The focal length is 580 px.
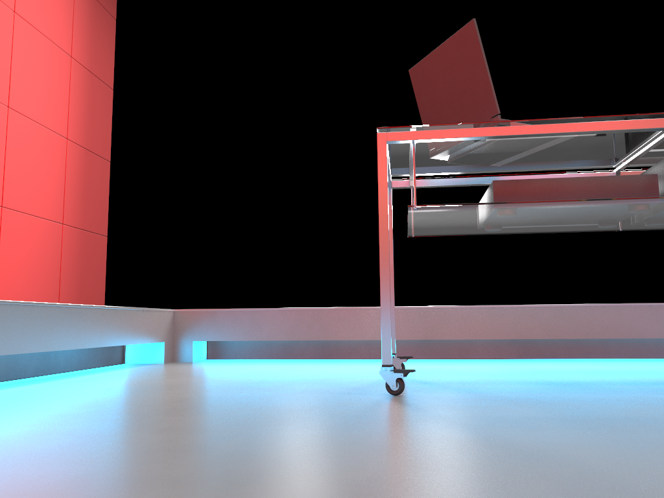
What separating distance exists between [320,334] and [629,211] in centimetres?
150

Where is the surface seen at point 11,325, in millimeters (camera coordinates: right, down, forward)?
(-915, 219, 1641)

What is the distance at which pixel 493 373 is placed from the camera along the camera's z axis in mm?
2018

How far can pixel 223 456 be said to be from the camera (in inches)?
31.0

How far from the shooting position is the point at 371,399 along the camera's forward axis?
4.45 feet

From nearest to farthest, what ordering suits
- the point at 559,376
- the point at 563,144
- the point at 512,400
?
the point at 512,400 → the point at 563,144 → the point at 559,376

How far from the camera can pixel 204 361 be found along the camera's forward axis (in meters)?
2.80

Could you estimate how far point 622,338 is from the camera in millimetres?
2519

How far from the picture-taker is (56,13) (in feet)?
10.7

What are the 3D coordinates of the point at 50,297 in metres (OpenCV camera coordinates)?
(-1.53, 0.27, 3.13)

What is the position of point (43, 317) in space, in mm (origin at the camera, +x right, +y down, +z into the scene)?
(-897, 213, 1789)

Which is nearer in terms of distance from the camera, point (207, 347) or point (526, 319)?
point (526, 319)

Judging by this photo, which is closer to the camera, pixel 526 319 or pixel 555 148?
pixel 555 148

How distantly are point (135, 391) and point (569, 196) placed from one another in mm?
1297

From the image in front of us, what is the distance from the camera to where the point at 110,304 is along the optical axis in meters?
3.68

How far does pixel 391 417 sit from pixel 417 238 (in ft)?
8.03

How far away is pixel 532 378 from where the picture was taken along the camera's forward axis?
1823mm

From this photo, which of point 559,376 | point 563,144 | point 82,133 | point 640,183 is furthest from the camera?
point 82,133

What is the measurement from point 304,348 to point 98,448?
2061mm

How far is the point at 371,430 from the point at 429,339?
5.56ft

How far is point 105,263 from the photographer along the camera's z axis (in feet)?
12.2

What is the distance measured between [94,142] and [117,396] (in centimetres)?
258

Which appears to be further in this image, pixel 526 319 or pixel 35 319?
pixel 526 319
